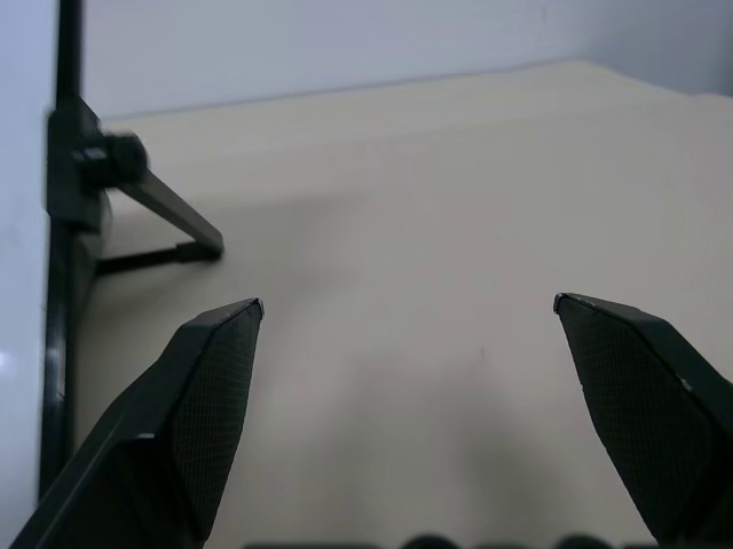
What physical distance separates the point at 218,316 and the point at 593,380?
74mm

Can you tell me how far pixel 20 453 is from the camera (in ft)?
0.326

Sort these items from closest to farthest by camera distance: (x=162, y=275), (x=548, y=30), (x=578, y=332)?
1. (x=578, y=332)
2. (x=162, y=275)
3. (x=548, y=30)

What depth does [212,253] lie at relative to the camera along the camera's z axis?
22.4 cm

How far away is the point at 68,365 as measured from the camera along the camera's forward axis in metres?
0.107

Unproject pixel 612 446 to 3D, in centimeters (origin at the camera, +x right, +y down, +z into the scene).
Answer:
(4.6, 3.1, 8.1)

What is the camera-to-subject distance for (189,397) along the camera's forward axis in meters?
0.065

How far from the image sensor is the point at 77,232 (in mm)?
116

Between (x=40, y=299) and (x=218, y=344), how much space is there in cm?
6.2

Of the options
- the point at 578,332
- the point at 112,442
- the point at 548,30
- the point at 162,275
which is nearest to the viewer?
the point at 112,442

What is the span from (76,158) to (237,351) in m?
0.070

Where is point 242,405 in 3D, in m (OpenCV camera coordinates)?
(-0.023, 0.026, 0.090)

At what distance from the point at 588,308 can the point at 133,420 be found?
0.273 feet

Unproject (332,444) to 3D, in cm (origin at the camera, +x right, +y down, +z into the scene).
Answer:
(-0.8, 4.7, 12.4)

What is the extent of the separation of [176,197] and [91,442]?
0.115 metres

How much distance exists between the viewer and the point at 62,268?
0.359 feet

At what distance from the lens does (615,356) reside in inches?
3.15

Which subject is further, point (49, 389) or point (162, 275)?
point (162, 275)

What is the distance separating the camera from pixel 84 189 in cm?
11.5

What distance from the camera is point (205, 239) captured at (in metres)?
0.194

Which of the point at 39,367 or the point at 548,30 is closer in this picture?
the point at 39,367
